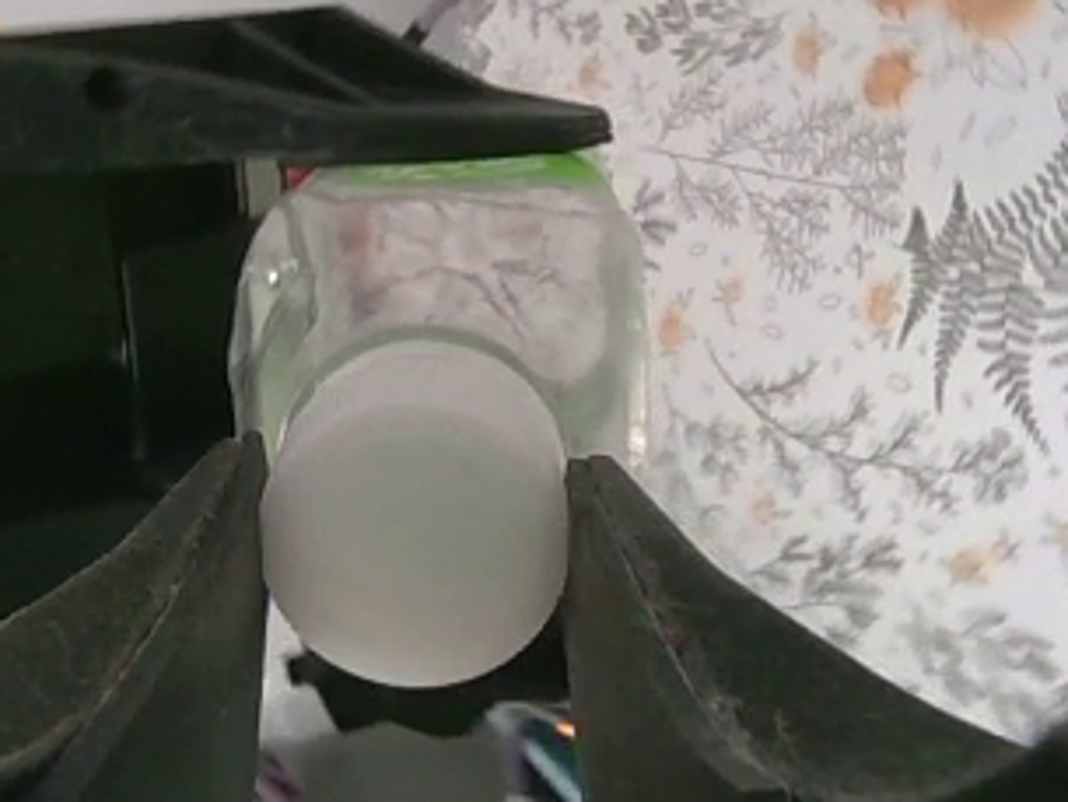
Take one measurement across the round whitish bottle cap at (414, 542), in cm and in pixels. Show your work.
Actual size ≈ 3.6 cm
Opposite edges: (414, 341), (414, 684)
Size in pixels = 684 - 341 = 343 px
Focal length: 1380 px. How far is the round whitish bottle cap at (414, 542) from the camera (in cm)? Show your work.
Depth = focal length * actual size / size in pixels = 1380 * 3.6 / 343 = 14.5 cm
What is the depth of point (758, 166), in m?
0.56
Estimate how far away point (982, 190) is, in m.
0.46
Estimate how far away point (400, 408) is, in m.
0.14
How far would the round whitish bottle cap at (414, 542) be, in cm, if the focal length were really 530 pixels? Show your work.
Depth = focal length * actual size / size in pixels = 530 * 3.6 / 343 = 5.6 cm
